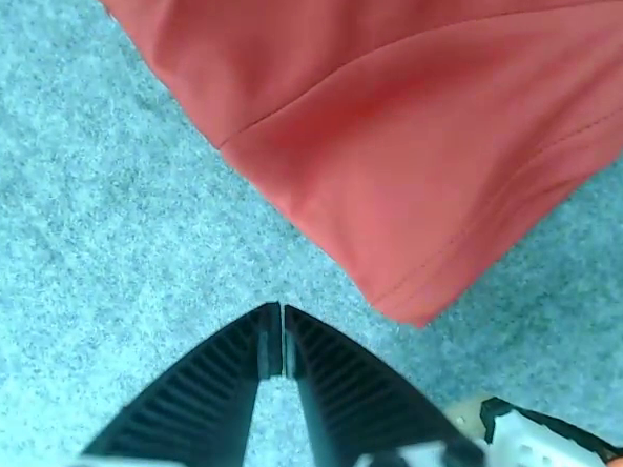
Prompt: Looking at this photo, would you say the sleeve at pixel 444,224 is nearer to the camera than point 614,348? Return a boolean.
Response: true

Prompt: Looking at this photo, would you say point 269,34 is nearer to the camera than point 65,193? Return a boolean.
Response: true

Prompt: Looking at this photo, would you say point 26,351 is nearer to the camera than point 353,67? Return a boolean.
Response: false

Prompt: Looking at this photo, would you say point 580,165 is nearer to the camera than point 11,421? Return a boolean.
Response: true

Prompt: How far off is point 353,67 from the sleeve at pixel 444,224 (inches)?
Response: 2.4 inches

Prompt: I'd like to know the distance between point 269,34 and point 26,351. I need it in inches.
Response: 6.5 inches

